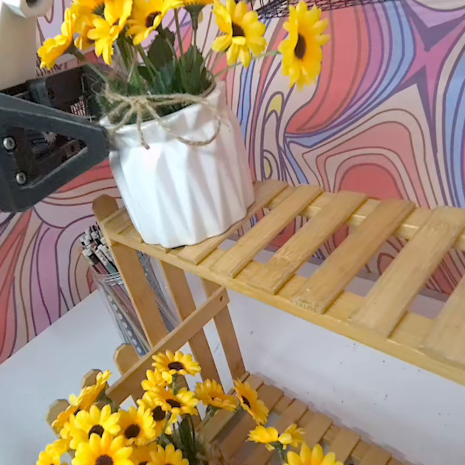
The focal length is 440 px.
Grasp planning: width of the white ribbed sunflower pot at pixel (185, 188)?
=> 8.8 cm
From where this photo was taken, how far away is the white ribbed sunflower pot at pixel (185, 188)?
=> 27.8 cm
